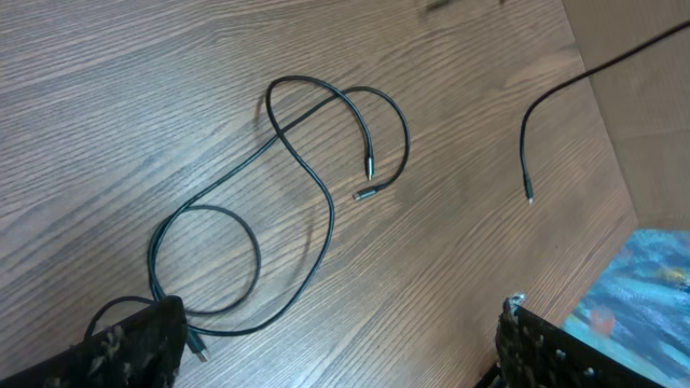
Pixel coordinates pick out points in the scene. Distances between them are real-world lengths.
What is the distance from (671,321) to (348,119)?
967mm

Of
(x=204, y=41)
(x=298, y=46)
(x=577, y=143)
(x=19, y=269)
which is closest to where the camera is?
(x=19, y=269)

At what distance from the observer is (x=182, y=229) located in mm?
351

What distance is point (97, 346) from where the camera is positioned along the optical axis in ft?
0.212

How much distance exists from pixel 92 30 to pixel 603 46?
0.821 metres

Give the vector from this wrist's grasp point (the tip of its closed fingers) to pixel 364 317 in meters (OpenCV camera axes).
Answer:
(0.025, 0.121, 0.346)

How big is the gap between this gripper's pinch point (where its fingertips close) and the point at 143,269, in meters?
0.309

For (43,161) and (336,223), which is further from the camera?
(336,223)

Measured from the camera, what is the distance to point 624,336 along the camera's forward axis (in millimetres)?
966

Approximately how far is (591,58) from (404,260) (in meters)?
0.590

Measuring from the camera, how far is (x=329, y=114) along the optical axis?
43.3 centimetres

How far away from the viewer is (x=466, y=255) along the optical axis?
0.527 meters

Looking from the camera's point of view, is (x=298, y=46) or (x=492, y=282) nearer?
(x=298, y=46)

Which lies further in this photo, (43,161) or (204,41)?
(204,41)

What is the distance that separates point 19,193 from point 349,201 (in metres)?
0.317

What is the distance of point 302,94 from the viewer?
41.8 centimetres

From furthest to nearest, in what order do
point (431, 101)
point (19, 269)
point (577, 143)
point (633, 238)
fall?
1. point (633, 238)
2. point (577, 143)
3. point (431, 101)
4. point (19, 269)

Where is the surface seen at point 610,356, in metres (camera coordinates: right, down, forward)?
(0.789, 0.482, 1.033)

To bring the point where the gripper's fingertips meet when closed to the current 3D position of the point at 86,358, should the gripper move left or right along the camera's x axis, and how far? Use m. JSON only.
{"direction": "left", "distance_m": 0.045}

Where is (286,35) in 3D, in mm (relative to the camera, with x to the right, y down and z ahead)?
(-71, -189, 413)

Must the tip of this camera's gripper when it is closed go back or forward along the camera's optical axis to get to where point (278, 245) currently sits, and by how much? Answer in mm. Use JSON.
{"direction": "forward", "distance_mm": 300}

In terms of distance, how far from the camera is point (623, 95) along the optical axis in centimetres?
68.2

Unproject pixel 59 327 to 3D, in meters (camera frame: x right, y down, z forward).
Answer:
(-0.250, 0.116, 0.302)

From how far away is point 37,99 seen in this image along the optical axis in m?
0.303

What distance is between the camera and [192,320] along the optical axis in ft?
1.151

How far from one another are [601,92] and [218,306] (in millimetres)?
809

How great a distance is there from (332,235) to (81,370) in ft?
1.212
